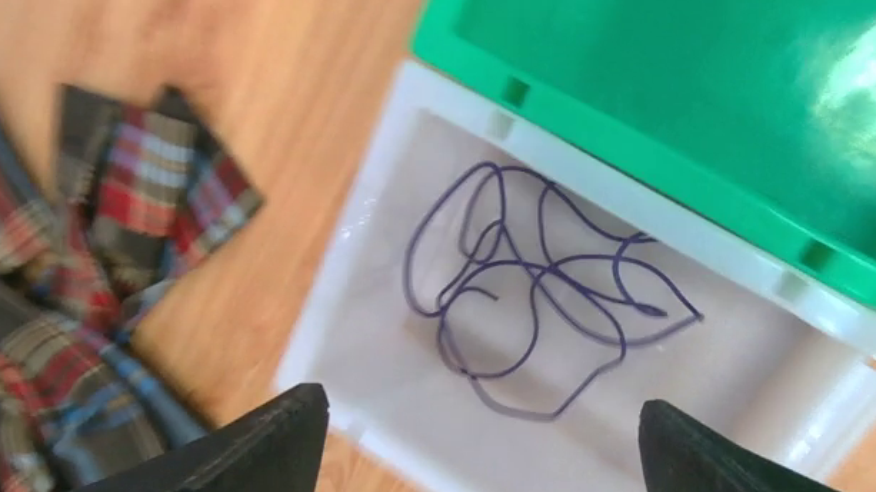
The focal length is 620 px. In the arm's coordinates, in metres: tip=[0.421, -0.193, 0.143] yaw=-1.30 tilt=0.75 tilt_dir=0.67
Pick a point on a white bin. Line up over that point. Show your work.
White bin: at (786, 371)
Going straight down, the gripper lands at: (580, 323)
Offset right in the picture: about 0.079 m
Offset up in the picture: about -0.011 m
Picture right, in the arm's axes = (cos(yaw), sin(yaw)) = (cos(-1.30), sin(-1.30)) = (0.267, -0.964)
Picture up, in the arm's axes = (-sin(yaw), cos(yaw)) = (0.964, 0.267)
Move = offset right * picture right + offset up * picture up = 0.079 * (0.267, -0.964) + (-0.011) * (0.964, 0.267) = (0.010, -0.079) m
Goal = tip + move = (0.421, -0.193) + (0.010, -0.079) = (0.431, -0.272) m
Length of the move = sqrt(0.010^2 + (-0.079)^2) = 0.080 m
Lined up already (within 0.02 m)? 0.080 >= 0.02, so no
